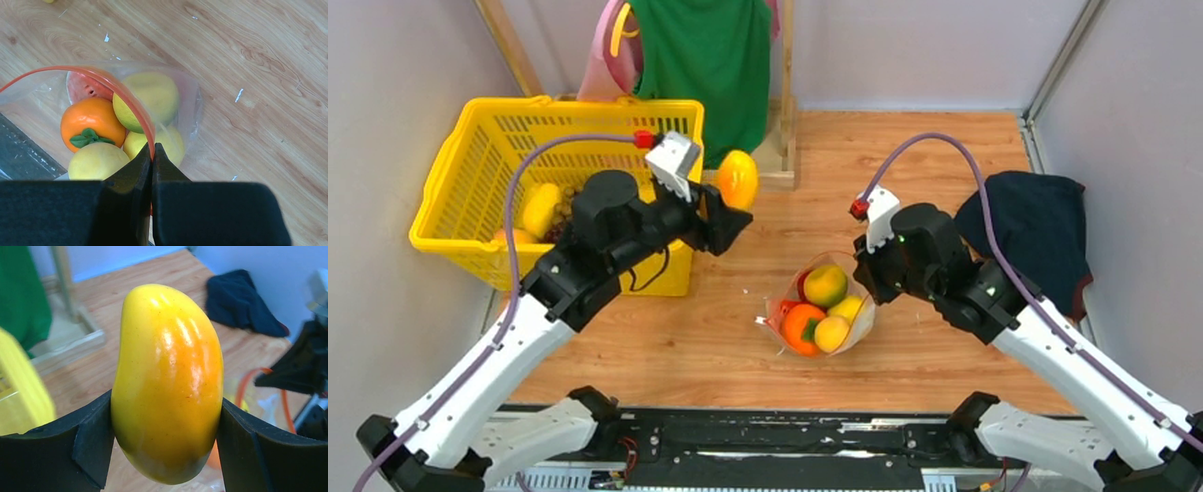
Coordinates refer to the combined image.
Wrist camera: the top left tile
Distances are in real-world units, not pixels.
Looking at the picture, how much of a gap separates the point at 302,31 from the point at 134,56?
29.4 centimetres

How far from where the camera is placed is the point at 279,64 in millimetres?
340

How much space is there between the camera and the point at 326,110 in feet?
1.102

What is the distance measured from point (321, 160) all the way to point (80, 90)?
1.303ft

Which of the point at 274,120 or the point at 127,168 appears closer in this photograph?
the point at 127,168

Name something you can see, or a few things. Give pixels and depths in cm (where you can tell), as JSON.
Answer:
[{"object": "red slice", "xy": [82, 86], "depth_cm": 24.9}, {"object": "zip-top bag", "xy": [192, 102], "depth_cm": 33.9}, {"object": "zipper", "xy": [61, 68]}]

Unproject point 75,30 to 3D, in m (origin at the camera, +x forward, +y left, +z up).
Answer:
(0.354, 0.156, 0.163)

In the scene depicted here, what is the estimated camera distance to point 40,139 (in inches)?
13.86

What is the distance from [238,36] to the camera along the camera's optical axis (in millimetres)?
343

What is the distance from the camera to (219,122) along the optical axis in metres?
0.342

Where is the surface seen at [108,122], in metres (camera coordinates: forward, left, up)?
(0.226, 0.062, -0.001)

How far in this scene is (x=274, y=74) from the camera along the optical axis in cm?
34.0

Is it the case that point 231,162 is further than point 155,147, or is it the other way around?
point 231,162

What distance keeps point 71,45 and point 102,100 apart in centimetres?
18.3

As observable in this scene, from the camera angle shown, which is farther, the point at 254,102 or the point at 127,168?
the point at 254,102

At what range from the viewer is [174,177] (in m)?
0.083

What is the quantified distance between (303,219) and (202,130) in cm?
22.7

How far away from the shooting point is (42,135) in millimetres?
352
